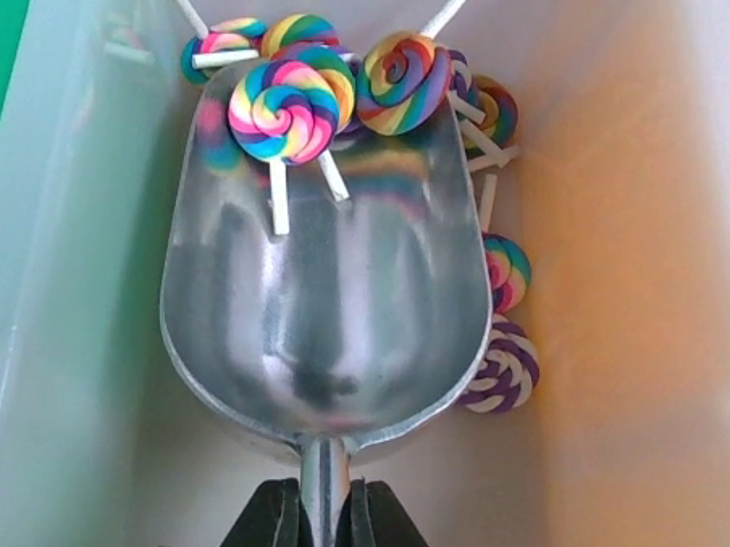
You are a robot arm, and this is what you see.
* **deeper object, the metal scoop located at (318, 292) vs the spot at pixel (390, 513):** The metal scoop located at (318, 292)
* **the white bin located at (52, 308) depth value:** 89 mm
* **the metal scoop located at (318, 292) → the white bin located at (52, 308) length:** 46 mm
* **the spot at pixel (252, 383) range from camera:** 105 mm
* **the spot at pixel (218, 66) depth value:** 140 mm
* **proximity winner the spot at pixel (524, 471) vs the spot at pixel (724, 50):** The spot at pixel (724, 50)
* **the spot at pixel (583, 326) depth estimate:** 144 mm
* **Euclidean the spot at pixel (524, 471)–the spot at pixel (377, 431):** 73 mm
